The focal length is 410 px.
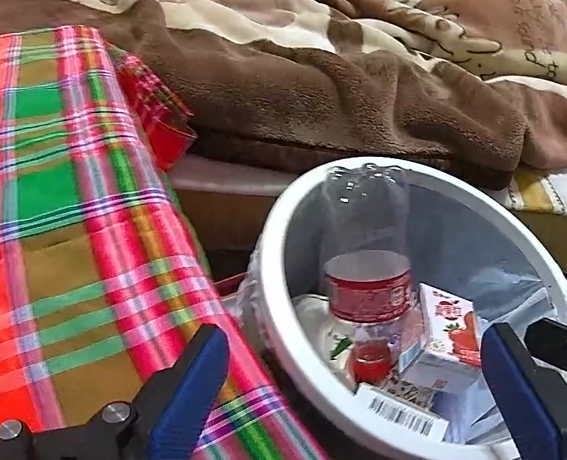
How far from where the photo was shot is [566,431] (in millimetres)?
60

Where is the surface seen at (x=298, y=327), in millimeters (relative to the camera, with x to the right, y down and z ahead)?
(6, 48, 196)

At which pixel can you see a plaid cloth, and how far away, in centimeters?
(30, 220), 20.7 centimeters

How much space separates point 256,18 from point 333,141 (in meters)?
0.33

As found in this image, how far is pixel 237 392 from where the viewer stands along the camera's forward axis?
6.83 inches

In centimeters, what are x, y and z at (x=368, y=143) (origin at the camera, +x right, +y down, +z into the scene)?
(10.5, -10.8, 49.5)

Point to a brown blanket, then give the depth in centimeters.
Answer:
(330, 35), 70.8 centimeters

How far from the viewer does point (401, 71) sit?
0.57 m

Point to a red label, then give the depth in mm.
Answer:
(367, 286), 253 mm

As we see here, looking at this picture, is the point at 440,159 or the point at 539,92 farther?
the point at 539,92

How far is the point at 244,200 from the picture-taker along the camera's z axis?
499 millimetres

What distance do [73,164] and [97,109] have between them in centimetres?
6.3

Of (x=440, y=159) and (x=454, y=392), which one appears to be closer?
(x=454, y=392)

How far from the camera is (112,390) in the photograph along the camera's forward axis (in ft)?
0.53

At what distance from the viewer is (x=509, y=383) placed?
0.09 metres

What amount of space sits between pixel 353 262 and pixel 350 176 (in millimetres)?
64

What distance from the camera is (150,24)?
0.46 m

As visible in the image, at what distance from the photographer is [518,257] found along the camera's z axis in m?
0.30

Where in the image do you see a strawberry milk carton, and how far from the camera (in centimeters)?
(448, 329), 26.4 centimeters

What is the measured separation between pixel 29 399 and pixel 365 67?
553mm

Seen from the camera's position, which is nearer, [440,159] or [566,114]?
[440,159]

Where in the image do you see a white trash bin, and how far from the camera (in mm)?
[269, 246], 227 mm
